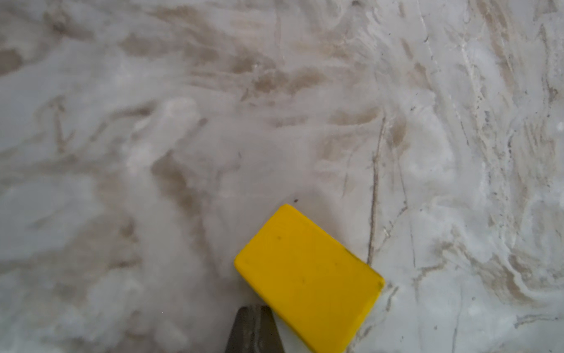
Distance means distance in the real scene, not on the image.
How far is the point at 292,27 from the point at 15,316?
128 millimetres

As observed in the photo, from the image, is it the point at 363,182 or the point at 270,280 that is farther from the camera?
the point at 363,182

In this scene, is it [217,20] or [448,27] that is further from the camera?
[448,27]

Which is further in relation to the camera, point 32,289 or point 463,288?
point 463,288

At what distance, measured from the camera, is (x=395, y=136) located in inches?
5.34

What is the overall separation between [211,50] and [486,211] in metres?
0.161

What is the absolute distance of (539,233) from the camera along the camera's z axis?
18.2 centimetres

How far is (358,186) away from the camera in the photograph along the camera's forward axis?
12.5 cm

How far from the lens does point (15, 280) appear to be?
72 mm

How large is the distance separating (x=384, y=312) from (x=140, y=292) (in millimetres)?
100

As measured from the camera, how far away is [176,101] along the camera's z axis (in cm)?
9.3

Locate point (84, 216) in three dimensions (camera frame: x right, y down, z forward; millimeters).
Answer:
(-60, 11, 80)

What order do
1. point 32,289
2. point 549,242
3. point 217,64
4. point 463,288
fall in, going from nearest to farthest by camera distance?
point 32,289 < point 217,64 < point 463,288 < point 549,242

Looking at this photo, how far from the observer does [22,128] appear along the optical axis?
74mm

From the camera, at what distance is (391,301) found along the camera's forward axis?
0.426 feet

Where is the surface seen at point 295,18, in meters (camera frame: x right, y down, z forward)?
(0.005, -0.061, 0.115)

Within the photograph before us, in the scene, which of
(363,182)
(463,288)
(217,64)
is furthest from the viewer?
(463,288)

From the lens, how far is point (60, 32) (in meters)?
0.078

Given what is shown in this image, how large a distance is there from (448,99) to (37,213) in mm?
182

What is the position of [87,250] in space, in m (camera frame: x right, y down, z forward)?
(-0.059, 0.021, 0.080)

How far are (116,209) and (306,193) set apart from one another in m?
0.068

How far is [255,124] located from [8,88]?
0.075 metres

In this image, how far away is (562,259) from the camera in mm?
191
